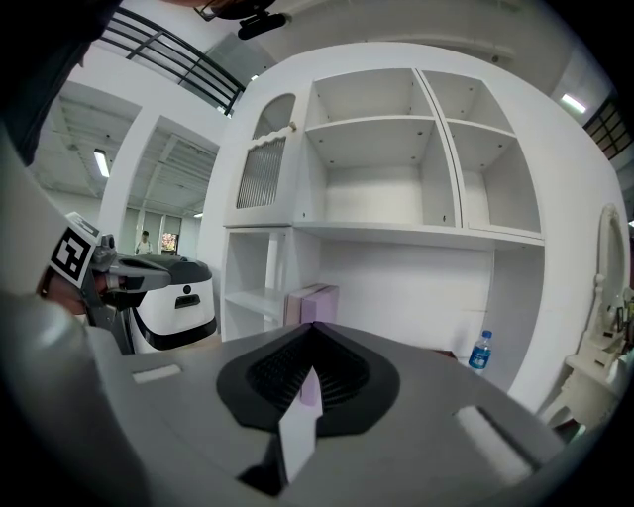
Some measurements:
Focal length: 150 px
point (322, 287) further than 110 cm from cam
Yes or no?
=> No.
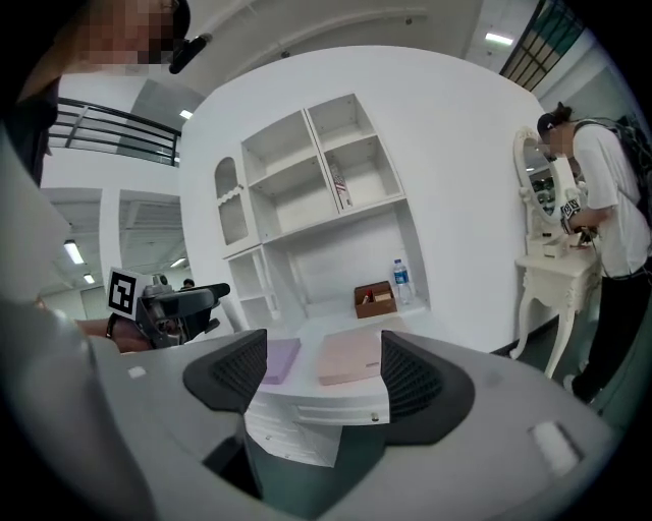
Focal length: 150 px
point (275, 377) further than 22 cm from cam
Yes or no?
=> Yes.
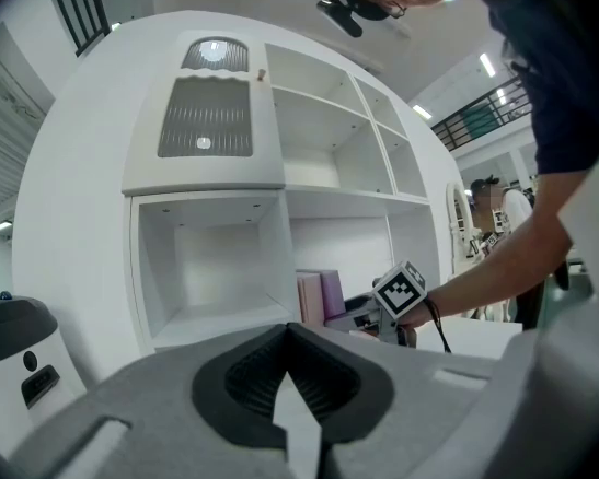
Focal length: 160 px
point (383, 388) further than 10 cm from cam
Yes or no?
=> No.
